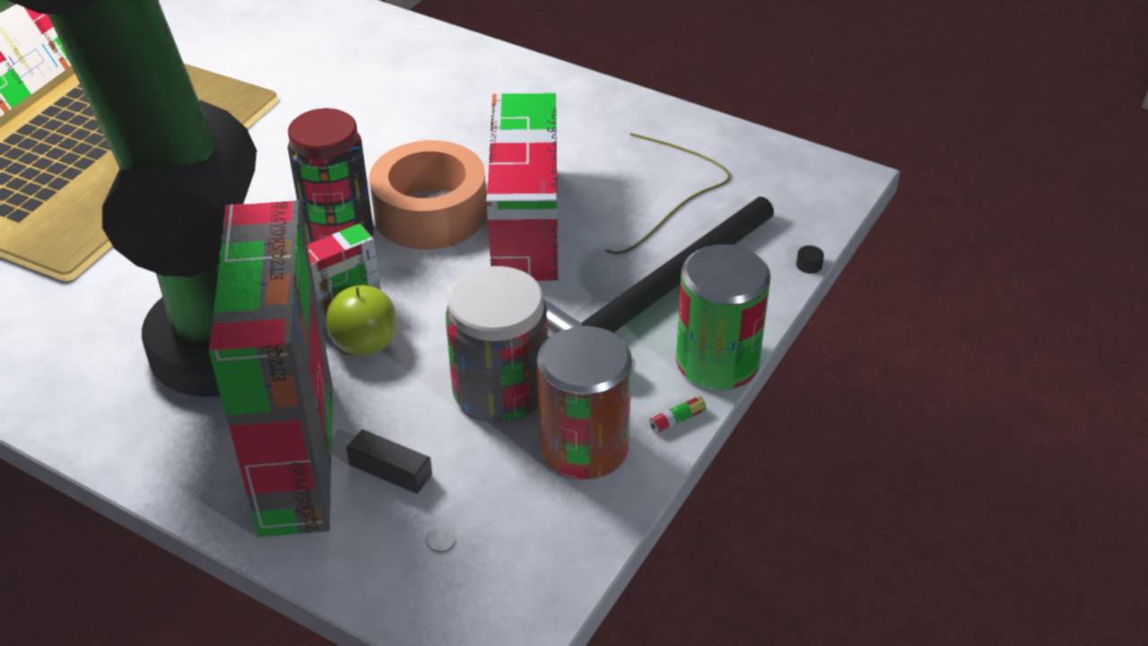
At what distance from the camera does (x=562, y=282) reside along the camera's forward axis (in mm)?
1285

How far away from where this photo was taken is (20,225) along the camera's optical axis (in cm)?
132.9

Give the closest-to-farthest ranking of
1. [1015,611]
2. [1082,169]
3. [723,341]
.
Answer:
[723,341] → [1015,611] → [1082,169]

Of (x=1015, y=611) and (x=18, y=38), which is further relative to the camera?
(x=1015, y=611)

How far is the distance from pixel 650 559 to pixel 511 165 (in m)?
0.99

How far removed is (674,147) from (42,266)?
2.103ft

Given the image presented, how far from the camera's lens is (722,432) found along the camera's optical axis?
3.801 ft

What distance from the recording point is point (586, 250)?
131.8 cm

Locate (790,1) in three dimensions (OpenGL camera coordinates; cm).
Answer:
(52.3, 77.6, -328.2)

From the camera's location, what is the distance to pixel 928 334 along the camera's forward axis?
2445 millimetres

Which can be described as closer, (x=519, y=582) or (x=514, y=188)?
(x=519, y=582)

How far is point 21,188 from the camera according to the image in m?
1.37

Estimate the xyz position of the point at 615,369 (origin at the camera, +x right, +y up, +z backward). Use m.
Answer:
(0.032, -0.036, -1.048)

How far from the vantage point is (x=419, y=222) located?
1297mm

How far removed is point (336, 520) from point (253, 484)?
0.09 m

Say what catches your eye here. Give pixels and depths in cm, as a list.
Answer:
- jar [329,172]: 123.8 cm

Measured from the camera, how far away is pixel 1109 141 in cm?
286.7

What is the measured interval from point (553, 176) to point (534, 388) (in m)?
0.22
